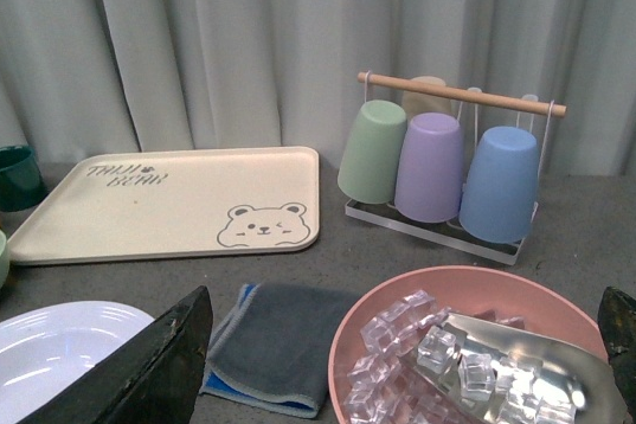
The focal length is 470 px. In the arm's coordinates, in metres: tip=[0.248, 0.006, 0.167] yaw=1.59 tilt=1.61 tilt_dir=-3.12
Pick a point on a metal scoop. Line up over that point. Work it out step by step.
Metal scoop: at (522, 377)
Where the gripper would land: below the picture
Error right in the picture ~ 0.098 m
Error up in the picture ~ 0.143 m
Picture right, in the arm's axes = (cos(yaw), sin(yaw)) = (cos(1.59), sin(1.59)) = (-0.019, 1.000)
Picture up, in the arm's axes = (-sin(yaw), cos(yaw)) = (-1.000, -0.019)
Move = error right * picture right + error up * picture up = 0.098 * (-0.019, 1.000) + 0.143 * (-1.000, -0.019) = (-0.145, 0.095) m
New position = tip + move = (0.248, 0.006) + (-0.145, 0.095) = (0.103, 0.101) m
Length of the move = sqrt((-0.145)**2 + 0.095**2) = 0.173 m
Lined up to begin with (within 0.02 m)? 0.173 >= 0.02, so no
